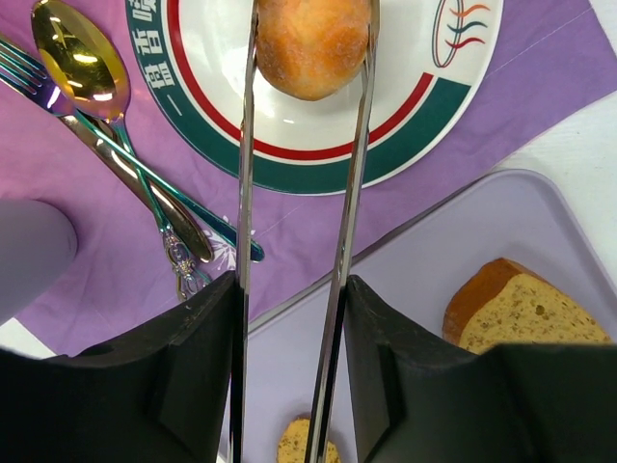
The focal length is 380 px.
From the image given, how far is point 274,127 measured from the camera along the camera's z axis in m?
0.226

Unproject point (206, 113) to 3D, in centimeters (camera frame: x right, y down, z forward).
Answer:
(-5.7, -7.3, 22.0)

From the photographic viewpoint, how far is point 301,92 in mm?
182

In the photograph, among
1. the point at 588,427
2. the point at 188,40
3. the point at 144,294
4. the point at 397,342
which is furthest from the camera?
the point at 144,294

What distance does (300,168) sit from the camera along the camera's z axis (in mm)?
227

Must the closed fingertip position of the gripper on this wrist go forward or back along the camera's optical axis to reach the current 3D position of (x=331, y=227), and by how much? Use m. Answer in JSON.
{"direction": "forward", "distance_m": 0.094}

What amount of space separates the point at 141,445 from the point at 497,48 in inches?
9.70

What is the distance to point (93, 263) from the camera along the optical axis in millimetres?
264

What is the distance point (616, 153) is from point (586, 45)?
0.071 m

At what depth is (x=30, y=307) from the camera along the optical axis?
0.900 ft

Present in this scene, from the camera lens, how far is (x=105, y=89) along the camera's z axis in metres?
0.219

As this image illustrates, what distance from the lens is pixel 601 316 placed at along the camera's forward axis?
25.7cm

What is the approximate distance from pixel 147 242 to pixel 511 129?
24.4 cm

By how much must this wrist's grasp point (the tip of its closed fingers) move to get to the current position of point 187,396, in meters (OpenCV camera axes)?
(-0.022, 0.021, -0.061)

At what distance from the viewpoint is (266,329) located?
0.273m

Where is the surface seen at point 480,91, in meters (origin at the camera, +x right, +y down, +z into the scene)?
(0.103, -0.085, 0.218)

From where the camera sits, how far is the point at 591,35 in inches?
8.05

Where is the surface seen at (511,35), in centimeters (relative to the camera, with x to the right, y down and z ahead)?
(11.5, -11.3, 20.8)

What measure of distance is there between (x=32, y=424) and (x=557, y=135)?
0.279 m

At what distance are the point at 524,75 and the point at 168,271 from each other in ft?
0.835

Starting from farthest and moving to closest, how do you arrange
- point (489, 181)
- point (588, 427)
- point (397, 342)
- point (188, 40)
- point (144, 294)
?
point (144, 294), point (489, 181), point (188, 40), point (397, 342), point (588, 427)

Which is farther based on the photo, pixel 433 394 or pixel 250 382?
pixel 250 382

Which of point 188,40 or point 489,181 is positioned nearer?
point 188,40

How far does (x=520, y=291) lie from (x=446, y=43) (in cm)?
15.4

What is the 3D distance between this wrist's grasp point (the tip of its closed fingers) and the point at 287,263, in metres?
0.104

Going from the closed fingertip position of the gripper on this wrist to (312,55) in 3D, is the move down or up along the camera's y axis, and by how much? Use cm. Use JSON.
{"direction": "up", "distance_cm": 9.7}

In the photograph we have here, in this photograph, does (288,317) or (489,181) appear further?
(288,317)
